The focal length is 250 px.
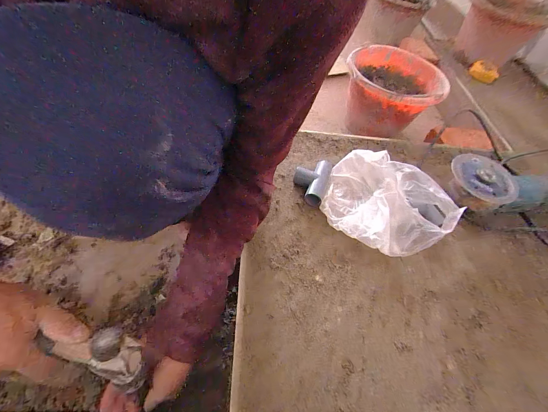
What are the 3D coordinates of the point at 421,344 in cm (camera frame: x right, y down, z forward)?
(18.3, 17.1, 31.0)

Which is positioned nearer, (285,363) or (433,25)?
(285,363)

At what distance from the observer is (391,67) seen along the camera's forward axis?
654mm

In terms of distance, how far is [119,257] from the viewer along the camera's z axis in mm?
418

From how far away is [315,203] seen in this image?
40.0 cm

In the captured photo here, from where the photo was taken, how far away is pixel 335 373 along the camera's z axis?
280mm

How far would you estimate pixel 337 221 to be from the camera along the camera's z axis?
1.245 feet

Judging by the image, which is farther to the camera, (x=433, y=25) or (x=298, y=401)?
(x=433, y=25)

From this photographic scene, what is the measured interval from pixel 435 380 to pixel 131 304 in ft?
1.359

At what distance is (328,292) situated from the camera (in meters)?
0.333

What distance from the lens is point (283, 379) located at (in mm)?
274

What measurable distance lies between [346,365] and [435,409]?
101 millimetres

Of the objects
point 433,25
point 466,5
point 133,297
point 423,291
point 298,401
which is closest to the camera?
point 298,401

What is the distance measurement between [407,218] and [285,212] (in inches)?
7.06

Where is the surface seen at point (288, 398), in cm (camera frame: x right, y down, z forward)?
(1.6, 20.4, 26.6)

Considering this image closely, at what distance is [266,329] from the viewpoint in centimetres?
30.0

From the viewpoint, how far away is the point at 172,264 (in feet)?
1.380

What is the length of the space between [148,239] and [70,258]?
118mm

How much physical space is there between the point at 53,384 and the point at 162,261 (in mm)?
216

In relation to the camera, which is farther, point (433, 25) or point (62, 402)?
point (433, 25)

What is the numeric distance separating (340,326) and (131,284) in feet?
1.053

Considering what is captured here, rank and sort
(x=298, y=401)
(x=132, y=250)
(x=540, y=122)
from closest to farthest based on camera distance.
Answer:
(x=298, y=401)
(x=132, y=250)
(x=540, y=122)

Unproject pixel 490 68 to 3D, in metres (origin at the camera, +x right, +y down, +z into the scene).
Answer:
(0.586, -0.373, 0.676)
